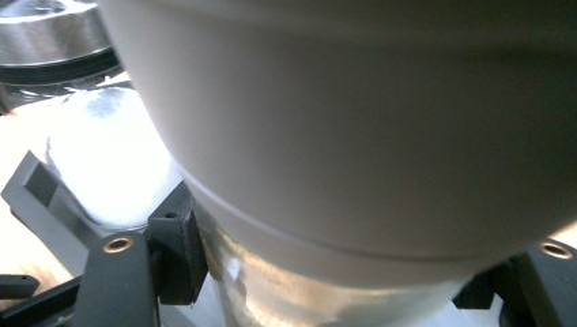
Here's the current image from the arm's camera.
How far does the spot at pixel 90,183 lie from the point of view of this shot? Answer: The depth is 14.7 centimetres.
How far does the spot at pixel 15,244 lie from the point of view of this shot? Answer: The depth is 28.0 centimetres.
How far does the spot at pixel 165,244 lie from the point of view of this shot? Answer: The depth is 7.2 centimetres.
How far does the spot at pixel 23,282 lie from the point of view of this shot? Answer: The depth is 25.2 centimetres.
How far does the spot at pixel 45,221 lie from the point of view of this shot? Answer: The depth is 14.3 centimetres.
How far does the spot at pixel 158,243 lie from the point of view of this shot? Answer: The depth is 7.2 centimetres.
